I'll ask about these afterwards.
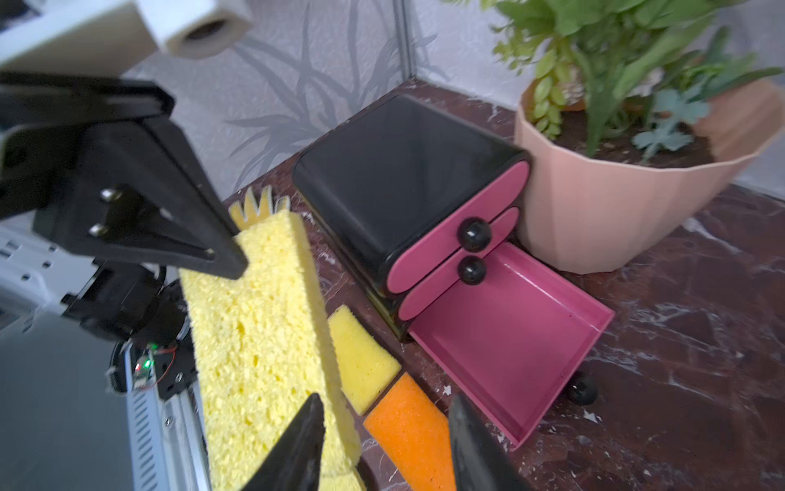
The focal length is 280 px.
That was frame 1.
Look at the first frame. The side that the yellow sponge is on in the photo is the left.
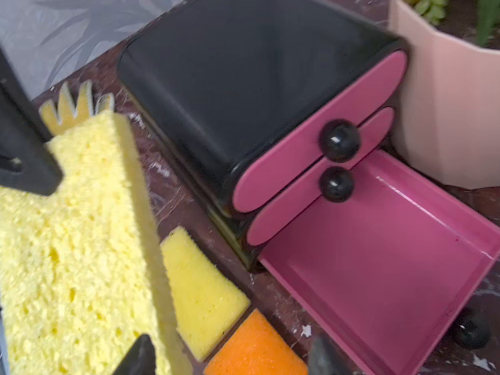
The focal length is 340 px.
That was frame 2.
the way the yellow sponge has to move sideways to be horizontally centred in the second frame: right.
